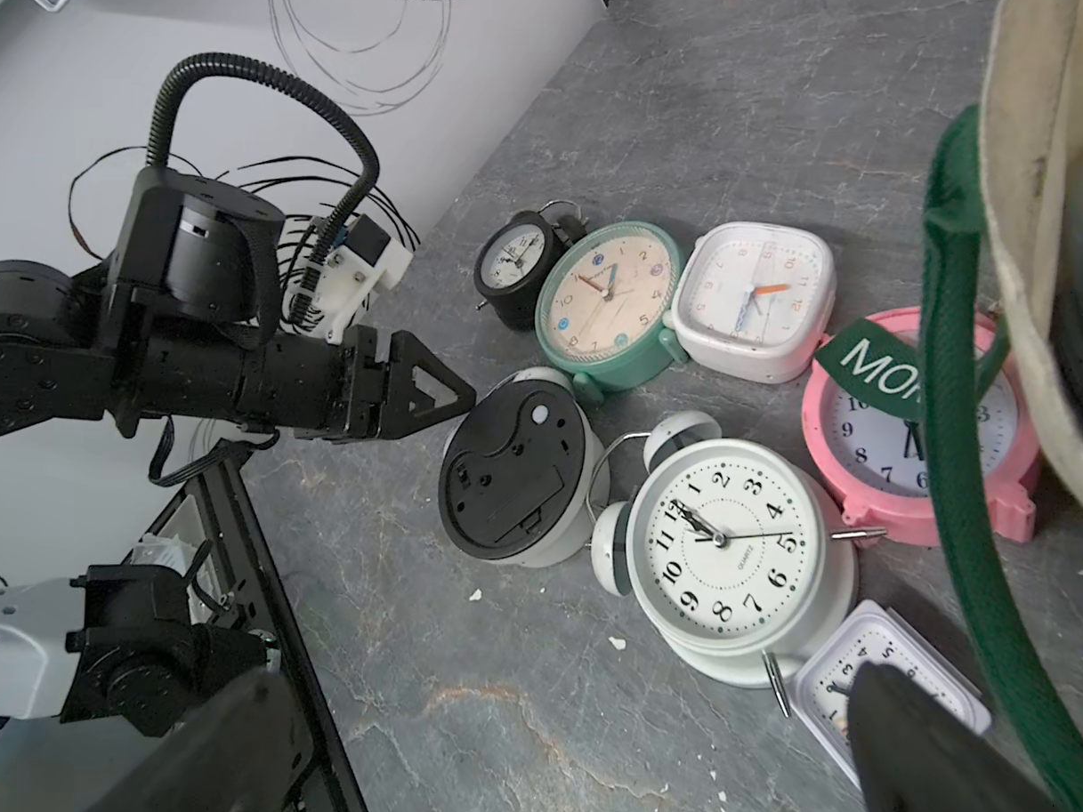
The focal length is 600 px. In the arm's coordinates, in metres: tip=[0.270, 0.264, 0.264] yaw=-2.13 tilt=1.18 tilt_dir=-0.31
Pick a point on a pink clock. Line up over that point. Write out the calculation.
Pink clock: pixel (868, 453)
Where the gripper would land: (850, 791)
Gap right in the picture ≈ 0.048 m
Gap up in the picture ≈ 0.133 m
Picture right, in the arm's axes = (cos(yaw), sin(yaw)) = (cos(-2.13), sin(-2.13)) = (-0.531, -0.848)
Picture up, in the arm's axes = (-sin(yaw), cos(yaw)) = (0.848, -0.531)
Move = gap right · picture right + gap up · picture up = 0.048 · (-0.531, -0.848) + 0.133 · (0.848, -0.531) = (0.087, -0.111) m
New position = tip + move = (0.270, 0.264) + (0.087, -0.111) = (0.357, 0.153) m
Length of the move = √(0.087² + (-0.111)²) = 0.141 m
Lined up to begin with (within 0.02 m)? 0.141 ≥ 0.02, so no
